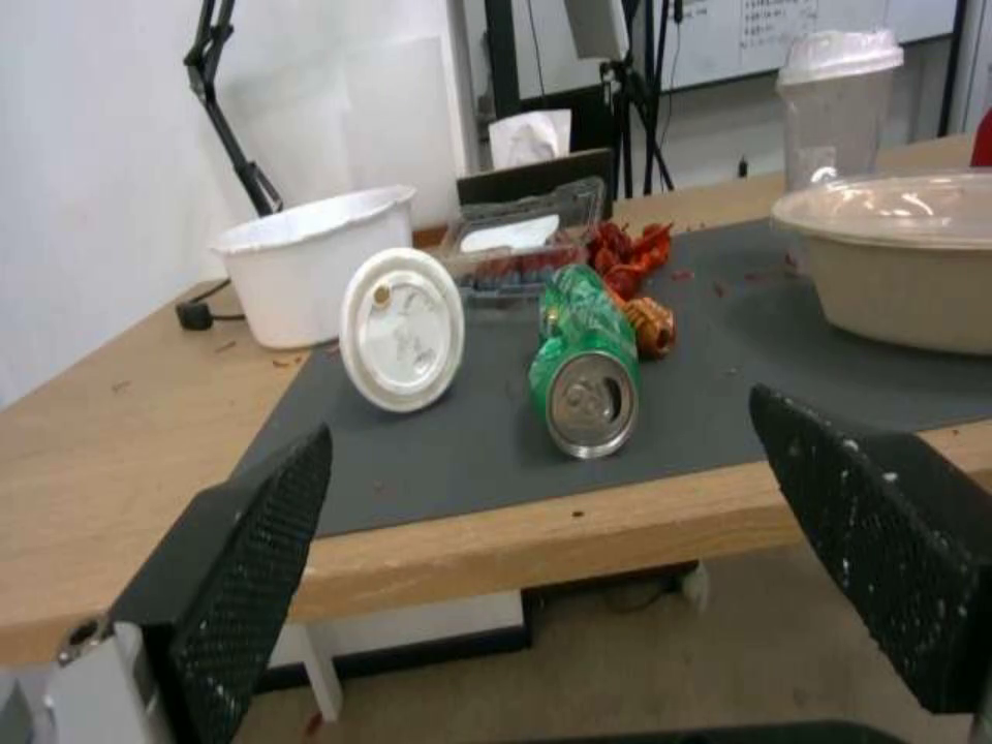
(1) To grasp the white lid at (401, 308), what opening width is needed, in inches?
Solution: Around 3.5 in across.
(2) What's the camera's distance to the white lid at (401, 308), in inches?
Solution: Close to 14.2 in.
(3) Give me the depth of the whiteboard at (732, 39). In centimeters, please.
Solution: The camera is 233.5 cm from the whiteboard at (732, 39).
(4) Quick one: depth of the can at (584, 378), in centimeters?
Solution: I'd estimate 28.6 cm.
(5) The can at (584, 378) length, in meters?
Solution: Estimated 0.130 m.
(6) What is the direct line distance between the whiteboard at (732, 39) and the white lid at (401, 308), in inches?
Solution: Close to 101.3 in.
